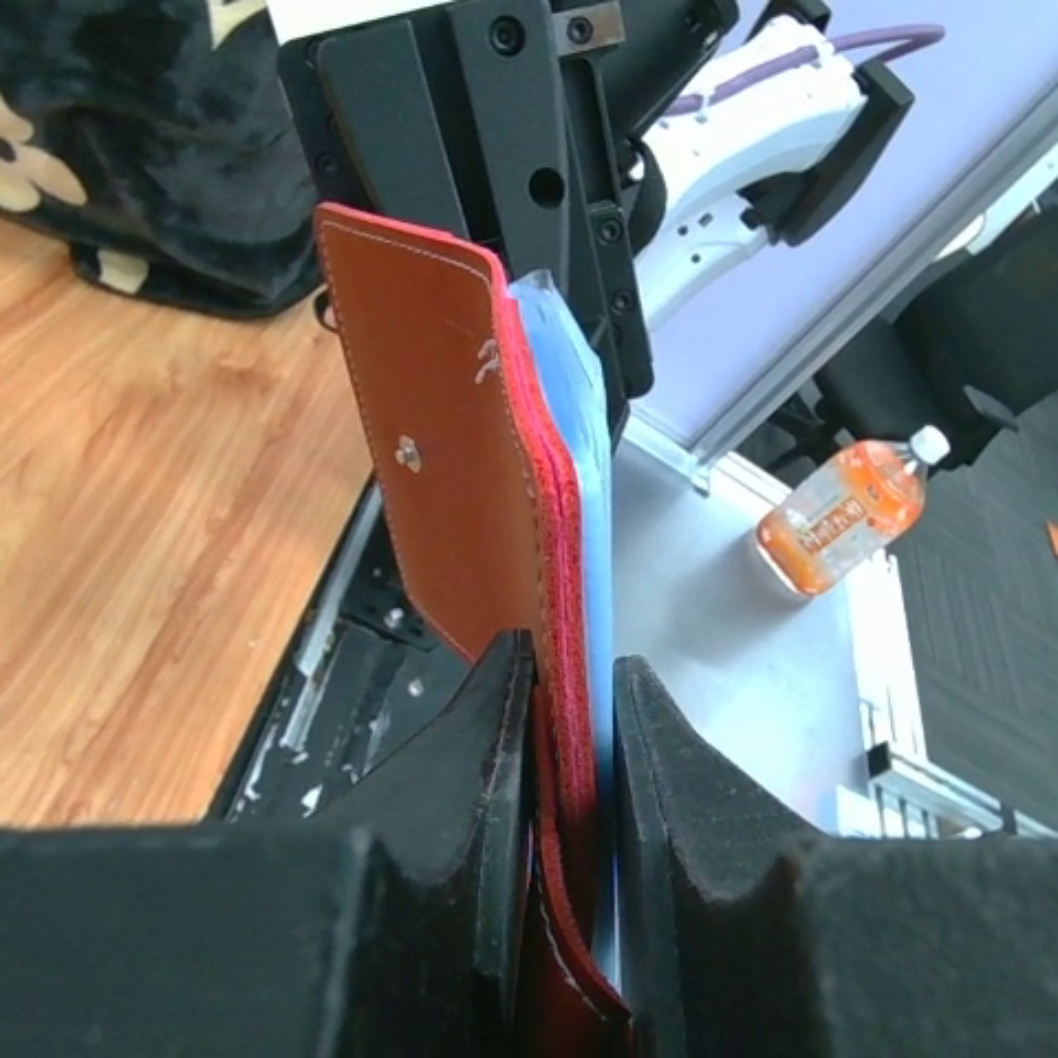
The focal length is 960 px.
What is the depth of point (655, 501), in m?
0.918
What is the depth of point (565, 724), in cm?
11.2
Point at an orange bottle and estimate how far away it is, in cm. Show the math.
Location: (851, 508)
Edge pixels: (771, 568), (944, 438)
Apparent size = sqrt((944 - 771)^2 + (568 - 438)^2) = 216 px
Real size: about 20.4 cm
Depth = focal length * real size / apparent size = 960 * 20.4 / 216 = 90.7 cm
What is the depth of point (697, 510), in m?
0.951
